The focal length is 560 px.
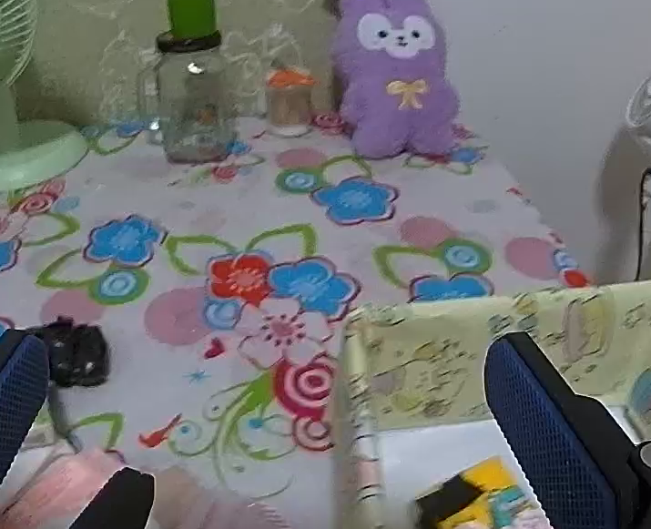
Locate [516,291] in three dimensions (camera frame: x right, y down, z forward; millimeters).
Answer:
(150, 25, 426)

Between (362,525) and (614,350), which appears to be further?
(614,350)

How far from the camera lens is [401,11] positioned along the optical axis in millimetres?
609

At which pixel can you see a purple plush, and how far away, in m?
[392, 71], 0.587 m

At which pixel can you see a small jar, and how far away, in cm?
(288, 102), 63.4 cm

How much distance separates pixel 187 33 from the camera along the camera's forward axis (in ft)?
1.727

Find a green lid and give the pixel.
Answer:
(191, 14)

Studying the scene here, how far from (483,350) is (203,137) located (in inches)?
16.37

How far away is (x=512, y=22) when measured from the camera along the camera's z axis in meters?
0.684

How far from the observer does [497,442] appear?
301 millimetres

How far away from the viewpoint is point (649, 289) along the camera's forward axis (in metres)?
0.273

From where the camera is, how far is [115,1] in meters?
0.612

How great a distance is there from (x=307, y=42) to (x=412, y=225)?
31.6cm

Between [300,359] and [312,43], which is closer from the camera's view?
[300,359]

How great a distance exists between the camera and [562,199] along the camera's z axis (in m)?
0.859

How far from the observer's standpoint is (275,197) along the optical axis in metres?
0.544

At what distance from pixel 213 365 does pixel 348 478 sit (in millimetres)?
169

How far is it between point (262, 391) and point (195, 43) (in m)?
0.366

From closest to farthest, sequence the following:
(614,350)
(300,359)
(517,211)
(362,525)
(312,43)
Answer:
(362,525)
(614,350)
(300,359)
(517,211)
(312,43)

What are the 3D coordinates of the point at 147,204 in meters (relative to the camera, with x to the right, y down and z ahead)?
(-0.175, -0.057, 0.530)
